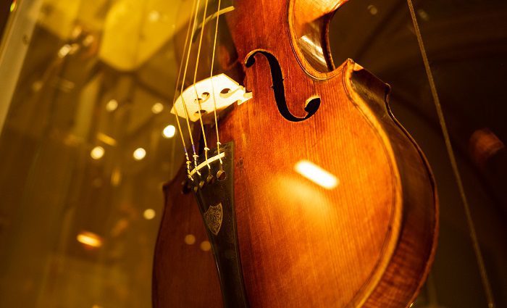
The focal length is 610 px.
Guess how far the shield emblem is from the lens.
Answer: 34.4 cm
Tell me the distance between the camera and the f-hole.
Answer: 35.9 cm
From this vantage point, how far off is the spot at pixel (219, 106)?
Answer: 39.3 cm
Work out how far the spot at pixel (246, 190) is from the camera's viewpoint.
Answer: 34.2 cm
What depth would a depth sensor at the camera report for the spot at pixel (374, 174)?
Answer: 28.6 cm
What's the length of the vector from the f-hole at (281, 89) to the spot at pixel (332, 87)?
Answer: 4.4 cm
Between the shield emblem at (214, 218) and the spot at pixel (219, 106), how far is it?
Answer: 8.3 cm
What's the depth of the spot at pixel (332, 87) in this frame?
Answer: 32.3 cm
